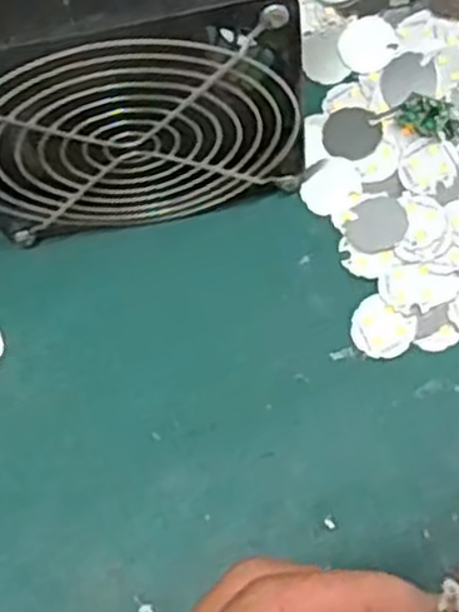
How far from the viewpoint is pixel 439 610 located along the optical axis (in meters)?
0.192

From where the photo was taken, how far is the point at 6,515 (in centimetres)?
32.3

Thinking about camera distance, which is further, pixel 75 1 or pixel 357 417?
pixel 357 417

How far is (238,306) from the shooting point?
1.119 feet

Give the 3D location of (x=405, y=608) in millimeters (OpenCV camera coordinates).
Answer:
(38, 65, 191)

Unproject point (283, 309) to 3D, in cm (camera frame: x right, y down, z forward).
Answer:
(2.1, 0.1, 33.8)

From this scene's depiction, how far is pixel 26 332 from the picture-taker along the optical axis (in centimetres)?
34.8

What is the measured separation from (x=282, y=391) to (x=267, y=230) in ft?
0.216

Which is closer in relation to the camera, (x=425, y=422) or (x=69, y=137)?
(x=69, y=137)

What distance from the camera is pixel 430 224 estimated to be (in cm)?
33.3

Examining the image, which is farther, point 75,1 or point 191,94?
point 191,94

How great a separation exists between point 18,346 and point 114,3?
5.77 inches

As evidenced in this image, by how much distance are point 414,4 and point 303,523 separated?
220 mm

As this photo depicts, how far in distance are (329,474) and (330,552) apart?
0.085 ft

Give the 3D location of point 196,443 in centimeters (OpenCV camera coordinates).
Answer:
(-1.1, 4.9, 32.6)

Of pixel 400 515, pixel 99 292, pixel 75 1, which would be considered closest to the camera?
pixel 75 1

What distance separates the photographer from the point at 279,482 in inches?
12.44

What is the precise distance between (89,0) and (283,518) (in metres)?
0.182

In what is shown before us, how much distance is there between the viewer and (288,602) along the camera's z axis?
0.188 m

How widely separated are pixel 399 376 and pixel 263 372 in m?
0.051

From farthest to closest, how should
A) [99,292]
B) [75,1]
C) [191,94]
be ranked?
[99,292], [191,94], [75,1]

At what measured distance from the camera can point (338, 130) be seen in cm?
35.9

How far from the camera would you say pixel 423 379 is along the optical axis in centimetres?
32.2
